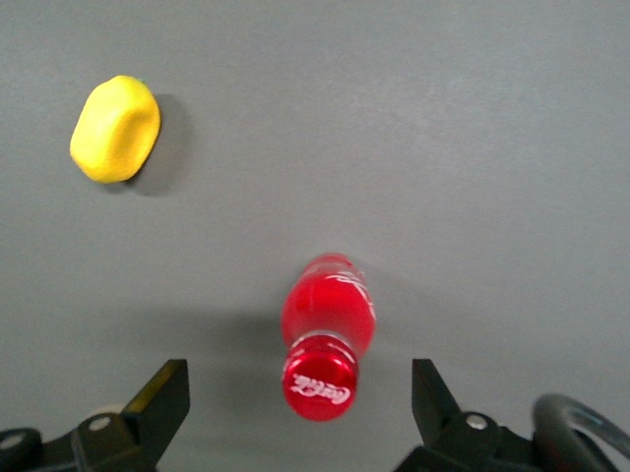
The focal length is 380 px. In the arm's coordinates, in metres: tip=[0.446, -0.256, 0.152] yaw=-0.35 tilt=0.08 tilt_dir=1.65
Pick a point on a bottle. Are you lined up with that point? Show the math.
Bottle: at (318, 331)
Going straight down, the gripper lands at: (295, 366)
Gap right in the picture ≈ 0.011 m
Gap up in the picture ≈ 0.022 m
Picture right, in the arm's axes = (cos(yaw), sin(yaw)) = (cos(-0.35), sin(-0.35)) = (0.939, -0.343)
Picture up, in the arm's axes = (-sin(yaw), cos(yaw)) = (0.343, 0.939)
Move = gap right × picture right + gap up × picture up = 0.011 × (0.939, -0.343) + 0.022 × (0.343, 0.939) = (0.018, 0.017) m
Goal = tip + move = (0.446, -0.256) + (0.018, 0.017) = (0.464, -0.239) m
Distance to move = √(0.018² + 0.017²) = 0.025 m
Lined up (within 0.02 m)? 0.025 ≥ 0.02, so no
